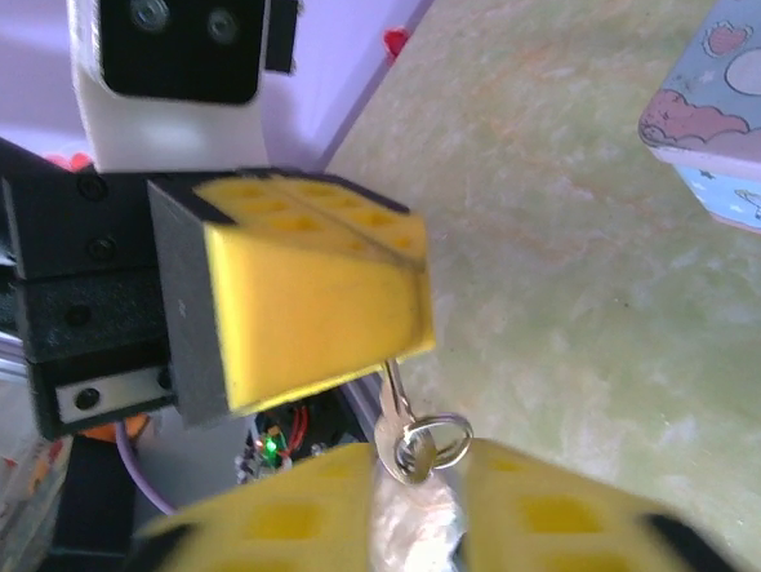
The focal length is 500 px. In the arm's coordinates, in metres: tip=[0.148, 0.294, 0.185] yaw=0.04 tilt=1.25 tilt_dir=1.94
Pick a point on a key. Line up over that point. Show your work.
Key: at (399, 403)
Spot straight below the gripper: (418, 465)
Gap right in the image ≈ -0.002 m
Gap up in the image ≈ 0.011 m
Image right, in the arm's axes = (cos(yaw), sin(yaw)) = (cos(0.04), sin(0.04)) = (0.999, 0.040)
Image up, in the arm's axes = (-sin(yaw), cos(yaw)) = (-0.040, 0.999)
Move = gap right · image right + gap up · image up = -0.002 · (0.999, 0.040) + 0.011 · (-0.040, 0.999) = (-0.002, 0.011) m
Goal = tip + move = (0.148, 0.294) + (-0.002, 0.011) = (0.146, 0.305) m
Length of the move = √((-0.002)² + 0.011²) = 0.011 m
Already lined up (within 0.02 m)? 0.011 < 0.02, so yes
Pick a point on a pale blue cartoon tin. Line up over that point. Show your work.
Pale blue cartoon tin: at (753, 112)
Spot straight below the gripper: (418, 465)
Gap right in the image ≈ 0.081 m
Gap up in the image ≈ 0.124 m
Image right, in the arm's axes = (cos(yaw), sin(yaw)) = (cos(0.04), sin(0.04)) = (0.999, 0.040)
Image up, in the arm's axes = (-sin(yaw), cos(yaw)) = (-0.040, 0.999)
Move = gap right · image right + gap up · image up = 0.081 · (0.999, 0.040) + 0.124 · (-0.040, 0.999) = (0.076, 0.127) m
Goal = tip + move = (0.148, 0.294) + (0.076, 0.127) = (0.224, 0.421) m
Length of the move = √(0.076² + 0.127²) = 0.148 m
Already lined up (within 0.02 m)? 0.148 ≥ 0.02, so no
